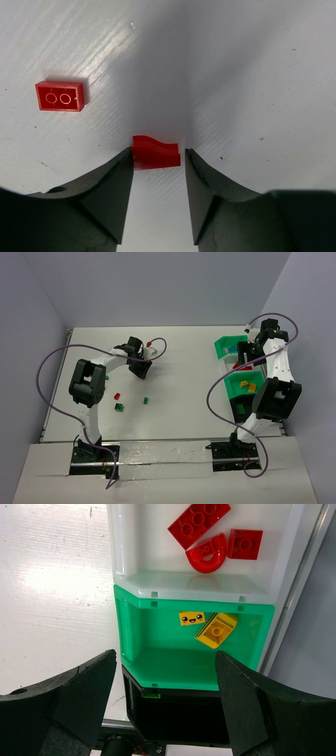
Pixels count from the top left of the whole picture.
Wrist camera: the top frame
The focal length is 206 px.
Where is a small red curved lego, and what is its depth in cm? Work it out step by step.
Position in the image: (156, 152)
Edges: (132, 153), (178, 150)
Apparent span = sqrt((178 - 132)^2 + (153 - 150)^2) = 46 px
True span ≈ 3.2 cm
Depth = focal length * true span / apparent span = 206 * 3.2 / 46 = 14.3 cm
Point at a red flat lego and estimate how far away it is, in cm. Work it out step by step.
Position in the image: (59, 96)
Edges: (59, 111), (60, 82)
Apparent span = sqrt((60 - 59)^2 + (111 - 82)^2) = 29 px
True span ≈ 1.7 cm
Depth = focal length * true span / apparent span = 206 * 1.7 / 29 = 12.1 cm
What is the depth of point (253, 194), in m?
0.070
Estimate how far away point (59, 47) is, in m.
0.118
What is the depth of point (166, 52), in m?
0.123
